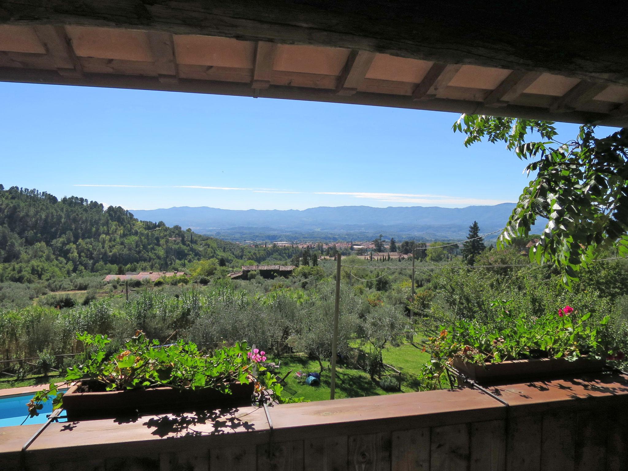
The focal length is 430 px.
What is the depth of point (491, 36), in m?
1.103
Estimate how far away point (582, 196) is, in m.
1.374
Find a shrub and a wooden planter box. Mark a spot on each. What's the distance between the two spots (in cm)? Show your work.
Shrub: at (162, 369), depth: about 132.4 cm
Wooden planter box: at (148, 399), depth: about 130.3 cm
Offset in the image plane: about 9.4 cm
Depth offset = 132.4 - 130.3 = 2.1 cm
Total distance = sqrt(offset in the image plane^2 + depth offset^2) = sqrt(9.4^2 + 2.1^2) = 9.6 cm
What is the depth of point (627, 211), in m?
1.332
